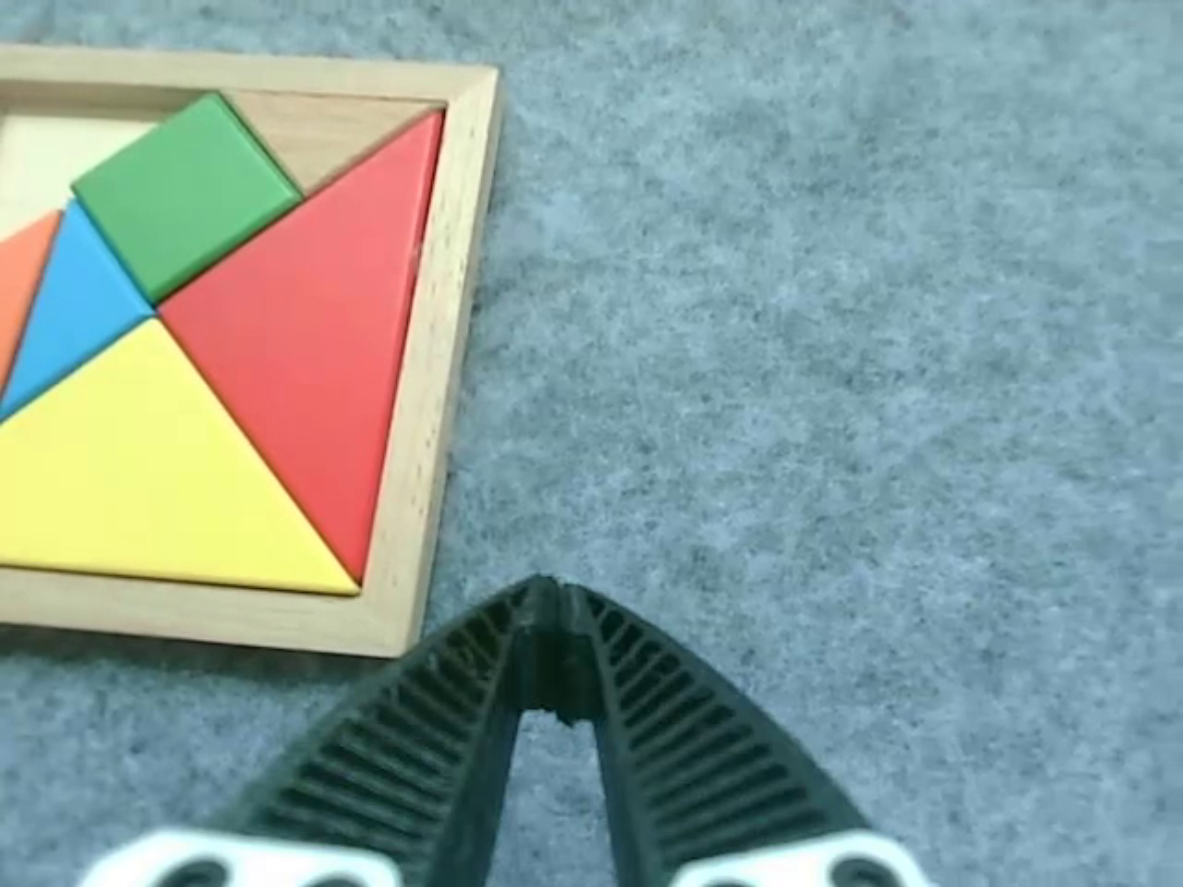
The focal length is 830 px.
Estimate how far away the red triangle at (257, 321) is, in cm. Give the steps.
Real size ≈ 4.6 cm
Opposite edges: (165, 305), (402, 347)
Apparent size = √((402 − 165)² + (347 − 305)²) = 241 px
Depth = focal length × real size / apparent size = 830 × 4.6 / 241 = 15.8 cm
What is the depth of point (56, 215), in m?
0.16
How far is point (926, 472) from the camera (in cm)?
15.3
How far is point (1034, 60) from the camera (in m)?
0.18
